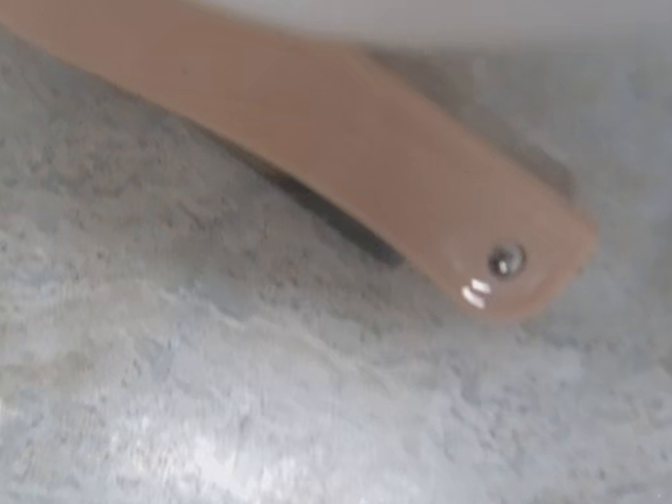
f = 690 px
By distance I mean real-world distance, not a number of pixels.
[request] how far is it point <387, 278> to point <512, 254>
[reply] 0.020 m
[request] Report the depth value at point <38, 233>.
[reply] 0.104 m
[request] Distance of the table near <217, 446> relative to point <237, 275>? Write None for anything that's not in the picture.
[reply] 0.031 m
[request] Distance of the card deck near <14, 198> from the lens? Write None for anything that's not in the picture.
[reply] None
